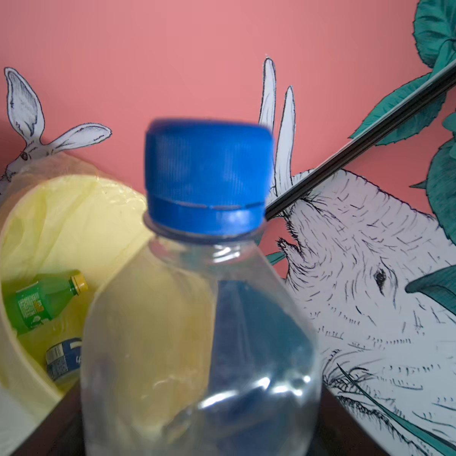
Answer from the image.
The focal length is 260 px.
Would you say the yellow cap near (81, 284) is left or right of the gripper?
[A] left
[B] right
A

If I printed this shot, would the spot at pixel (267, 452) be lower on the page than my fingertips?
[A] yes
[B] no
A

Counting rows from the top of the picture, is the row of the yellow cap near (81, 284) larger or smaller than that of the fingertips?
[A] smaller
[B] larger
A

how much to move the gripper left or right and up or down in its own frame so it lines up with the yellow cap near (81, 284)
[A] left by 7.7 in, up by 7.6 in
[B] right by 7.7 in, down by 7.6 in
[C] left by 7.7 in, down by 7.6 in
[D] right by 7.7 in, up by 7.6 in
C

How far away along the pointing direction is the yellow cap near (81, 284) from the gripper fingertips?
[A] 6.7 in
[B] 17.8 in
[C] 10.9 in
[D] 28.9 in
C

